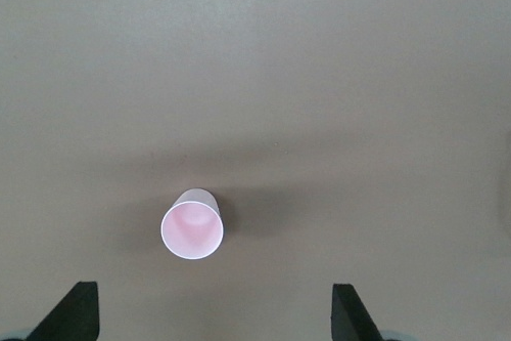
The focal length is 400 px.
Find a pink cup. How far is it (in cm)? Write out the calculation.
Position in the image: (192, 225)
Edge pixels: (192, 189), (192, 258)
Size in pixels = 258 - 189 = 69 px
Real size ~ 9.3 cm
Depth = focal length * real size / size in pixels = 400 * 9.3 / 69 = 53.9 cm
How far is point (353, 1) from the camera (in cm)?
51.5
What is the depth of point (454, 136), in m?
0.558
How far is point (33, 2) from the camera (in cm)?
49.7
